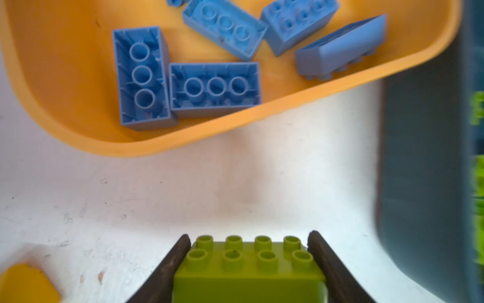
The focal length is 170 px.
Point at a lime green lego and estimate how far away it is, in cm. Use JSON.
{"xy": [232, 270], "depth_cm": 7.1}
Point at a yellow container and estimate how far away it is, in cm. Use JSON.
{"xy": [56, 38], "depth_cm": 9.3}
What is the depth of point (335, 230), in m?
0.146
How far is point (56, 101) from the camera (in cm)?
7.8
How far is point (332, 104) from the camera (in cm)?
15.9
